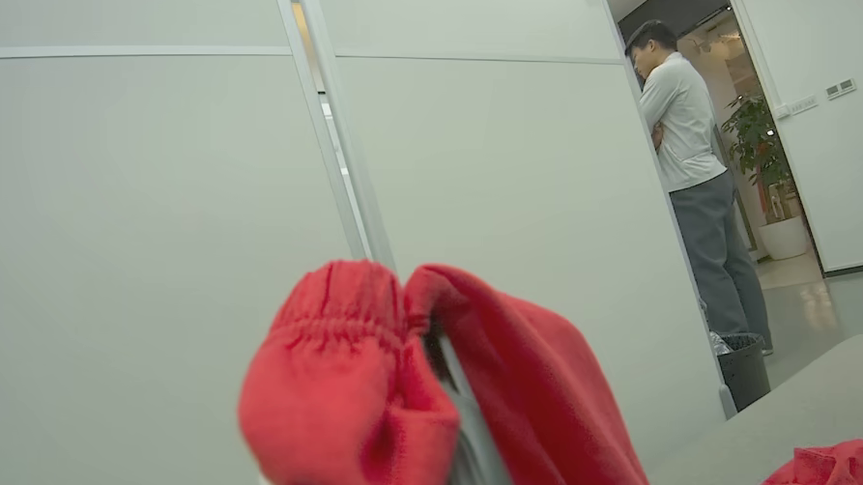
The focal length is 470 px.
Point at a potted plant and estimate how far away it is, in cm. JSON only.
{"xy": [758, 153], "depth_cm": 370.0}
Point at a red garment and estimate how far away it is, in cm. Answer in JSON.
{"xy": [346, 406], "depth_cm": 6.9}
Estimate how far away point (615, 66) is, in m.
1.312
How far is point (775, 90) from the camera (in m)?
3.108
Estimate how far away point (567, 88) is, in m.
1.216
